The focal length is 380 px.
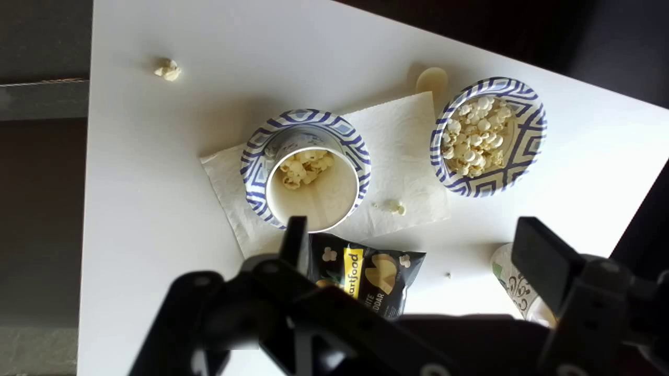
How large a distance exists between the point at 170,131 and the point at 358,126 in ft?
0.710

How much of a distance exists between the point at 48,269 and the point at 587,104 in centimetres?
98.4

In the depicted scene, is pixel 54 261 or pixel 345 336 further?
pixel 54 261

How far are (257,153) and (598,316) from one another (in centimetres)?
36.8

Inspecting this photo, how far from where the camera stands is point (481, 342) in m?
0.087

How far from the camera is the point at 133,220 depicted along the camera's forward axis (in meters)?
0.464

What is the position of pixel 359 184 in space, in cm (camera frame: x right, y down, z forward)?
(2.7, -0.7, 46.1)

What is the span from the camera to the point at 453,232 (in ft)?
1.810

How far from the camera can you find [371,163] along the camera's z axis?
1.608ft

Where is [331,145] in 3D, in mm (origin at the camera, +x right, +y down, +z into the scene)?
(-7, -50, 428)

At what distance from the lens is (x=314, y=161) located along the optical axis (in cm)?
45.4

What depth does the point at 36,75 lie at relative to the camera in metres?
1.021

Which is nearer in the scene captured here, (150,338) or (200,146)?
(150,338)

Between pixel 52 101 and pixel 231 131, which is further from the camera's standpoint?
pixel 52 101

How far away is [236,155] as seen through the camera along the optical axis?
17.83 inches

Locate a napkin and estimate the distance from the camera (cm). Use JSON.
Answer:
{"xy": [402, 152], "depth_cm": 48.7}

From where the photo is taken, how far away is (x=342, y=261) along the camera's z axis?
1.639 feet

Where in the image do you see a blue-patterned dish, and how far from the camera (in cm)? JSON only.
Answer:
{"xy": [255, 183], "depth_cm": 42.9}

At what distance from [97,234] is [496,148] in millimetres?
510
